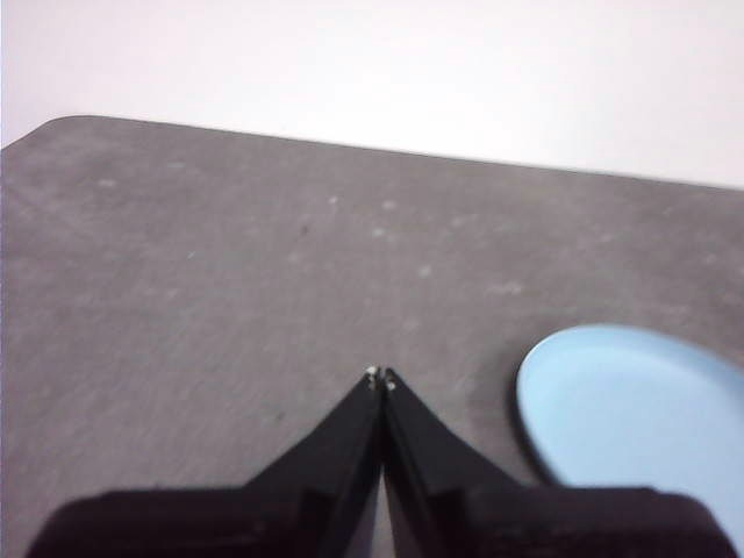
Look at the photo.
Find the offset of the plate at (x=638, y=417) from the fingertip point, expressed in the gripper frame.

7.1 in right, then 5.8 in down, then 7.8 in forward

